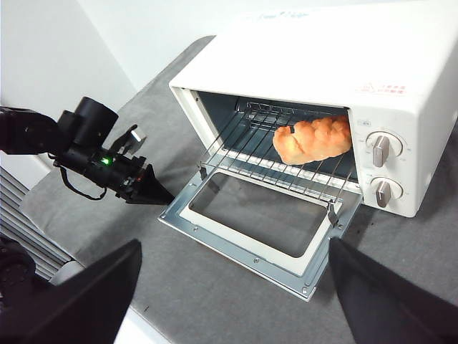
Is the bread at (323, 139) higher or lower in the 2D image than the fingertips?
Higher.
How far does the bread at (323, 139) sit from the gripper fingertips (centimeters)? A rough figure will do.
About 34 cm.
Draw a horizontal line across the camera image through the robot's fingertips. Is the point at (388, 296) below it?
Yes.
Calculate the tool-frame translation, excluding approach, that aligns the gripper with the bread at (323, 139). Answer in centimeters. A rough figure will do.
Right by 12 cm, down by 4 cm.
